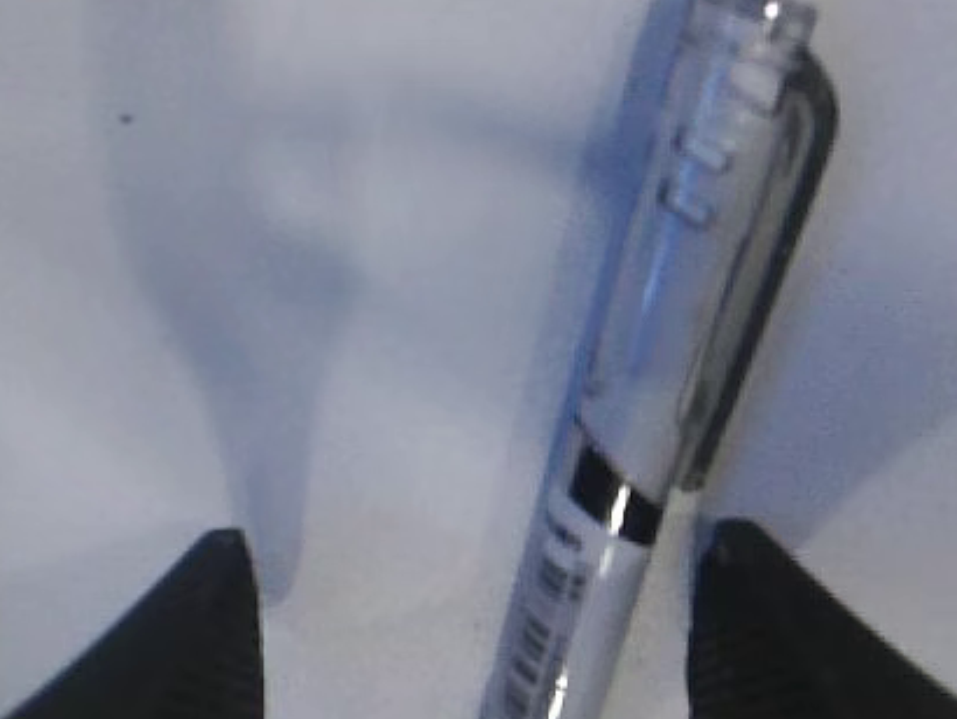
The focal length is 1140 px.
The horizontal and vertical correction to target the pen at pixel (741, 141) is two centimetres to the right and five centimetres up.
